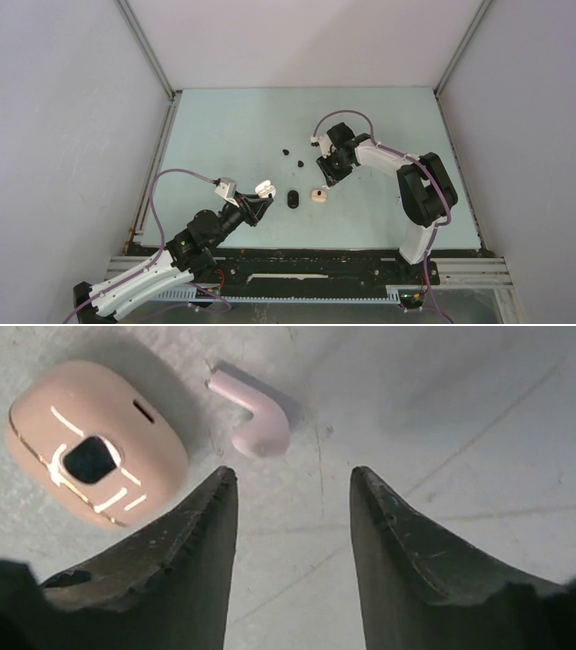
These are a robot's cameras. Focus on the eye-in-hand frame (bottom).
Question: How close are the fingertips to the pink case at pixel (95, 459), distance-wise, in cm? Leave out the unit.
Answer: 5.6

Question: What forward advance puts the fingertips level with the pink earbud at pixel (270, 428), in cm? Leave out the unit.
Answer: 2.1

